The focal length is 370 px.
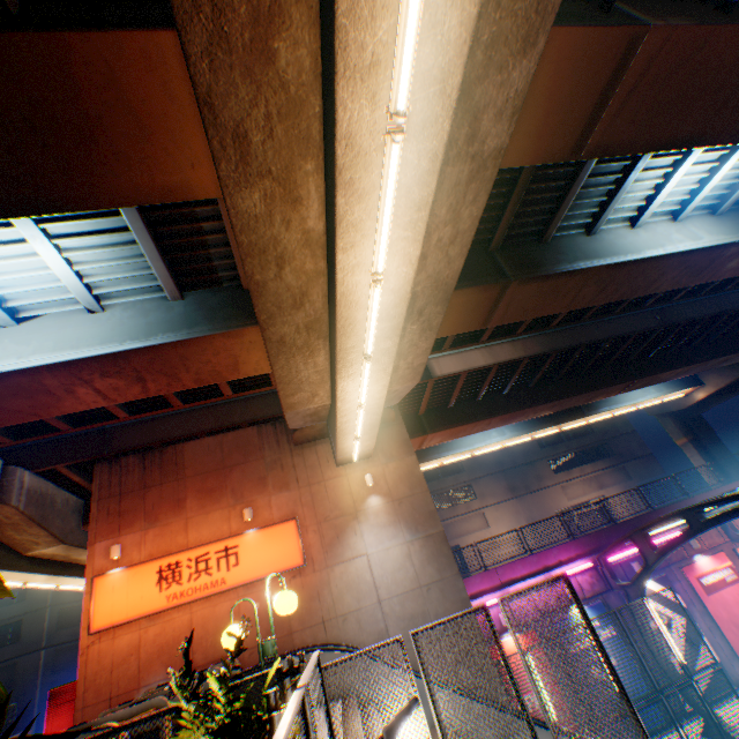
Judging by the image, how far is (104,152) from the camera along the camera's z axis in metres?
5.07

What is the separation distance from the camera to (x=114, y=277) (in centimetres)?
833

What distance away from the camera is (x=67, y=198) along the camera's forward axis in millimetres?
5395

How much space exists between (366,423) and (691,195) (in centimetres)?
1270

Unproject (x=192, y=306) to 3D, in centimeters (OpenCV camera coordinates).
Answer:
(-432, -154, 902)

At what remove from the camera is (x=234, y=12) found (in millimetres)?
3695

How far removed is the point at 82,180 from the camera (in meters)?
5.27

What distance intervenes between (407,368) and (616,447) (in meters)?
44.1

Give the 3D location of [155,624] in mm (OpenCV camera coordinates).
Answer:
(-6834, 8123, 11789)

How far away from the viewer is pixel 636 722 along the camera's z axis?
473cm

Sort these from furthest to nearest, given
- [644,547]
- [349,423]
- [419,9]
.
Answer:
[644,547] > [349,423] > [419,9]

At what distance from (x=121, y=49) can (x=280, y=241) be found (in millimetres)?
2788

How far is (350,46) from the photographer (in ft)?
12.1

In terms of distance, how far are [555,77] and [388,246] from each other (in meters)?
3.86

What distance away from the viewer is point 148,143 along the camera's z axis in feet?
16.8

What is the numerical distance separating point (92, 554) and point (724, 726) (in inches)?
837

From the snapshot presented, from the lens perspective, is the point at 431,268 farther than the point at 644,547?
No

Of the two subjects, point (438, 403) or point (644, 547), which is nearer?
point (644, 547)

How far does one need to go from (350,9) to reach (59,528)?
1926 centimetres

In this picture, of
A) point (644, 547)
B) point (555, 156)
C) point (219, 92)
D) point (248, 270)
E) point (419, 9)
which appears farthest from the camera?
point (644, 547)

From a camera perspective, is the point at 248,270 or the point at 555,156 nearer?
the point at 248,270

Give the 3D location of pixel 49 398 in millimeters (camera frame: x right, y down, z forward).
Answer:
(-7656, 703, 8828)

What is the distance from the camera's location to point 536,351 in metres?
18.9
